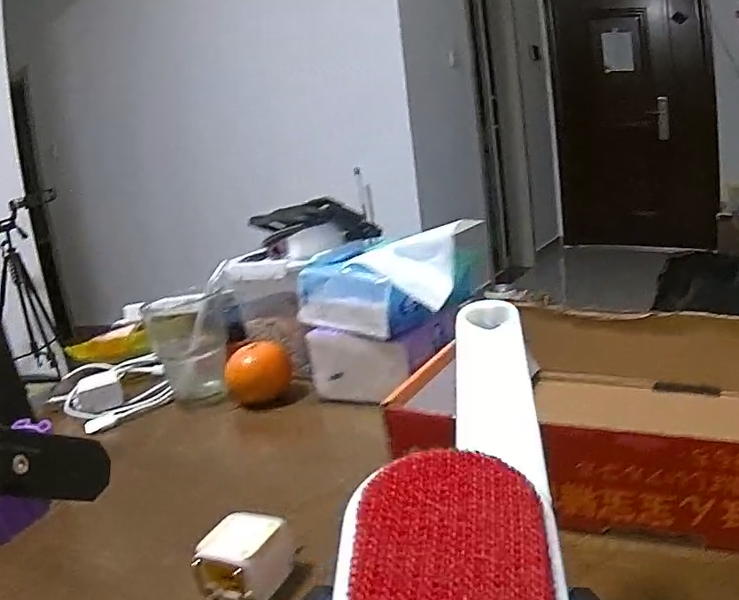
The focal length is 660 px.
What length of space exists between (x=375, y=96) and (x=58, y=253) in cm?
258.3

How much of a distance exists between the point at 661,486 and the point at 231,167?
10.589 feet

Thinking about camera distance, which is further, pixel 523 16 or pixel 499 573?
pixel 523 16

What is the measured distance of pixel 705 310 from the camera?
1.410 meters

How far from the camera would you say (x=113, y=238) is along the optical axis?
12.773 feet

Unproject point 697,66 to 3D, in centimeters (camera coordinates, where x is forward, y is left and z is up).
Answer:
(402.9, -218.9, 176.0)

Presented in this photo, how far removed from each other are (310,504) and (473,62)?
3.552 metres

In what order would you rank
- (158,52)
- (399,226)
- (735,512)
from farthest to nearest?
1. (158,52)
2. (399,226)
3. (735,512)

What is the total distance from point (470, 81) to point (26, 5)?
3.077 meters

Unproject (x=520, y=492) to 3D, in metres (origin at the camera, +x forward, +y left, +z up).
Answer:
(0.138, -0.033, -0.042)

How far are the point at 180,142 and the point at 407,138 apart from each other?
1.323m

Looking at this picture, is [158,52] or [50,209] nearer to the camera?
[158,52]

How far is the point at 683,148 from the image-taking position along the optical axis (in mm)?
4236

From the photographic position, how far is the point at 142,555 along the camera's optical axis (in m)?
0.398

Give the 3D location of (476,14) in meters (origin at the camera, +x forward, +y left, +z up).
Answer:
(3.671, -0.574, 1.741)

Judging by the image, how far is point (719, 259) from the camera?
4.731ft

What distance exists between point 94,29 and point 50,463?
13.687 ft

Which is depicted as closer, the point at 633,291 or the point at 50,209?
the point at 633,291

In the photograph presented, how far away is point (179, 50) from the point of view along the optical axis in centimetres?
328.9

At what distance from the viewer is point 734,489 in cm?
29.1

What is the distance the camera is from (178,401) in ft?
2.171

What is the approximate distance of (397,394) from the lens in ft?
1.316

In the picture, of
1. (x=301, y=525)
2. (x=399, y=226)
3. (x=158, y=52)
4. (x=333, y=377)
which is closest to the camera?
(x=301, y=525)
